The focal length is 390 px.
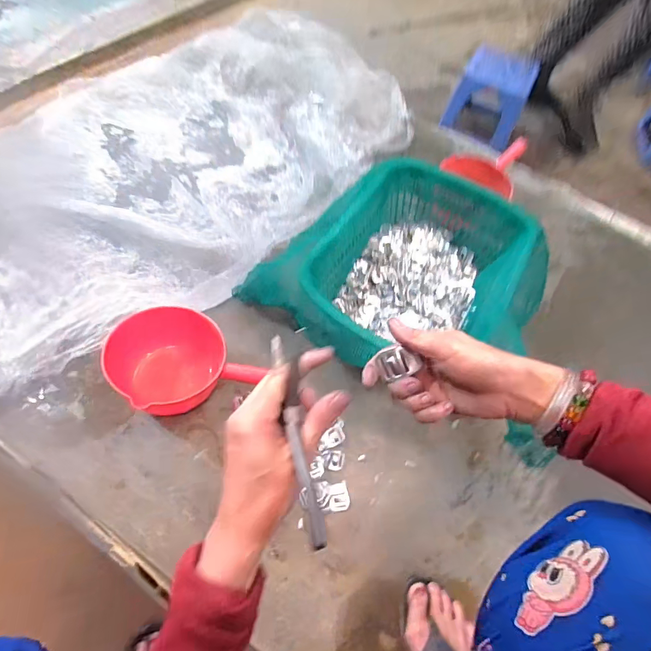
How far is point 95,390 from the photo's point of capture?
2.214ft

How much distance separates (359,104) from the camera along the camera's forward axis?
1.17 meters

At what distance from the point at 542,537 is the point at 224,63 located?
1421 mm

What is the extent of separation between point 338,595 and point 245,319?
0.49 meters

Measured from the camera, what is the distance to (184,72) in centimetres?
120.0

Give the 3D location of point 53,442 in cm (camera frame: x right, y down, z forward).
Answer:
(-44.1, 19.0, 63.4)

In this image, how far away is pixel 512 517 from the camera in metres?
0.64

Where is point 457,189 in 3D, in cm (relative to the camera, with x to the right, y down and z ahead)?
(29.7, -30.6, 87.7)

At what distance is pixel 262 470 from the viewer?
0.26m

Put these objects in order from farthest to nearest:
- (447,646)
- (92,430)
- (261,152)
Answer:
(261,152) → (92,430) → (447,646)

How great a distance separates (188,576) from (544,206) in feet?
3.88

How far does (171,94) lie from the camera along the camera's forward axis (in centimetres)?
116.3

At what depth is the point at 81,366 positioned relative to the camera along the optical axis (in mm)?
697

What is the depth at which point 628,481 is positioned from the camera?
0.921ft

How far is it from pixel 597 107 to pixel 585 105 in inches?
9.03

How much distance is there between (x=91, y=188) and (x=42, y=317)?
14.63 inches

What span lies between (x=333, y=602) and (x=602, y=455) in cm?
45.0

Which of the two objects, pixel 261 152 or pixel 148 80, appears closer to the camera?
pixel 261 152

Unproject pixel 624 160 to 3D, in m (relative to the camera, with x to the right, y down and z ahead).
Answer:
(1.031, -0.568, 1.347)

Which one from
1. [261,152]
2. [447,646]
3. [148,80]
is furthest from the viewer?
[148,80]

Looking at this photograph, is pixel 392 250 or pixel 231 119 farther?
pixel 231 119

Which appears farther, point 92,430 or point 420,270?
point 420,270

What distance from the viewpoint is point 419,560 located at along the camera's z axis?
606 mm
